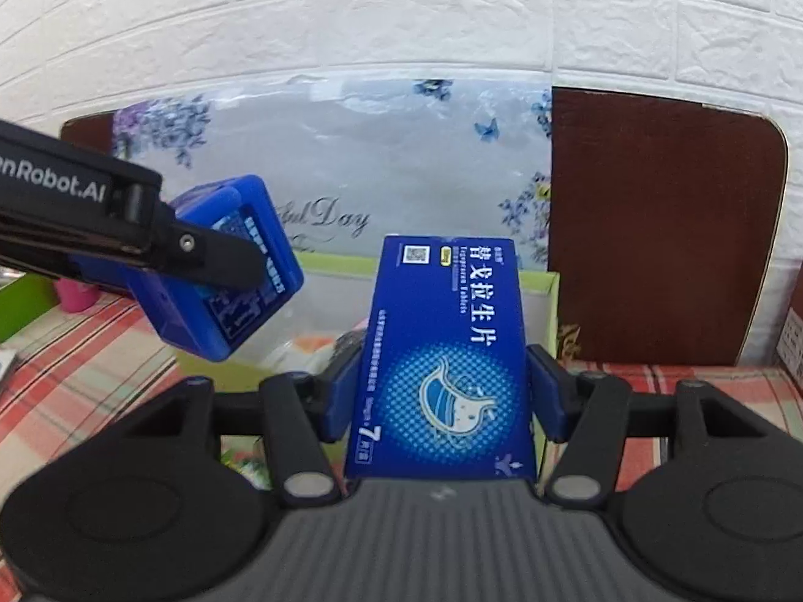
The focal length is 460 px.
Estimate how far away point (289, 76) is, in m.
0.383
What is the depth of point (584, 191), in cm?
35.0
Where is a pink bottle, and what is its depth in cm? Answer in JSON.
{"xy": [78, 296], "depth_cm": 48.2}
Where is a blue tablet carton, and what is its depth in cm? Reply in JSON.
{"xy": [441, 392], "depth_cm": 12.2}
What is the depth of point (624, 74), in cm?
32.8
